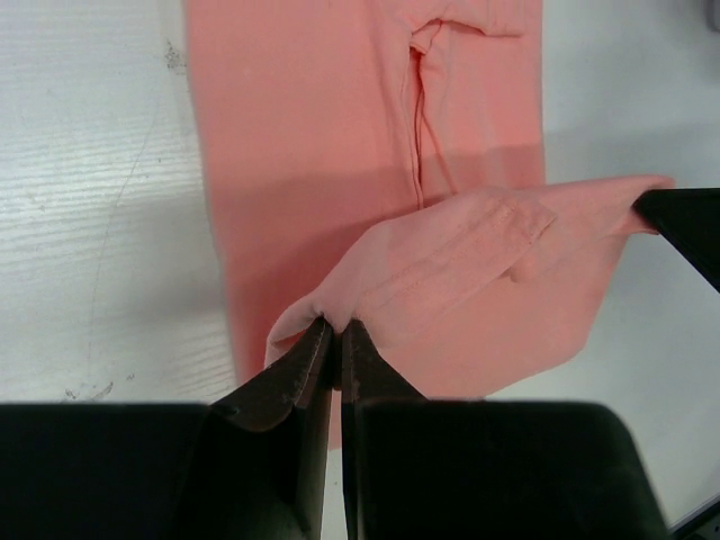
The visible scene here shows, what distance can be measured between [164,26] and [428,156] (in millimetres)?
150

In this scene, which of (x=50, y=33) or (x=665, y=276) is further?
(x=665, y=276)

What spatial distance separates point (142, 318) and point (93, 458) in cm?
20.0

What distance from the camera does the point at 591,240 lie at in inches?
8.56

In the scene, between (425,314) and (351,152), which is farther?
(351,152)

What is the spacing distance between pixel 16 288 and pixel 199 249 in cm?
7.9

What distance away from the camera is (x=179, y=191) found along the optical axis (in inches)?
8.33

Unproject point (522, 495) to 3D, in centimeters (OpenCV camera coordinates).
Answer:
(1.2, 1.5, 3.1)

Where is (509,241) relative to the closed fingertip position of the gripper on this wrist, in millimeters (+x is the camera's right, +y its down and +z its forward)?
(74, -33, 45)

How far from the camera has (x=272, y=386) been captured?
8.7 cm

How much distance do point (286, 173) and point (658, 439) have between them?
412 mm

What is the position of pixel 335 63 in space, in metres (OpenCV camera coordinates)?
(-0.010, -0.111, 0.227)

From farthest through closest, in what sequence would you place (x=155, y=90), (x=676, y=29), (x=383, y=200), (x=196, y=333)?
1. (x=676, y=29)
2. (x=383, y=200)
3. (x=196, y=333)
4. (x=155, y=90)

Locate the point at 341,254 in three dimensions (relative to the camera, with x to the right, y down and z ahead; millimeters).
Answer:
(-8, -12, 246)

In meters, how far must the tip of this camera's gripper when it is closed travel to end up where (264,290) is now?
0.094

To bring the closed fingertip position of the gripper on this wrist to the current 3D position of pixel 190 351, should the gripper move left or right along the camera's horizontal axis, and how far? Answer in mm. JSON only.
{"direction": "left", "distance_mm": 79}

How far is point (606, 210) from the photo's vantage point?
0.714 ft

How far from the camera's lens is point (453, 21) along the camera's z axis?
25.1 centimetres

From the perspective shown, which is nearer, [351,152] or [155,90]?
[155,90]

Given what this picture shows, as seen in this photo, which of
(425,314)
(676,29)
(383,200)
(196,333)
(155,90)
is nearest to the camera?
(425,314)

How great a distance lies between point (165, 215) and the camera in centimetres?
21.1

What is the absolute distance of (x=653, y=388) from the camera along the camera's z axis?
38.7 cm

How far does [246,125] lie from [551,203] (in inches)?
6.00

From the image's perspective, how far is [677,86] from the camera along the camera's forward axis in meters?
0.346

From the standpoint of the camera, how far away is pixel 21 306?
192 millimetres

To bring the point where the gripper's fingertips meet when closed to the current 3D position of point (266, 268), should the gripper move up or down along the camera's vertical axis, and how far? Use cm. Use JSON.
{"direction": "up", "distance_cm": 2.2}

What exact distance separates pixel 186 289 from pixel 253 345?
4.6 centimetres
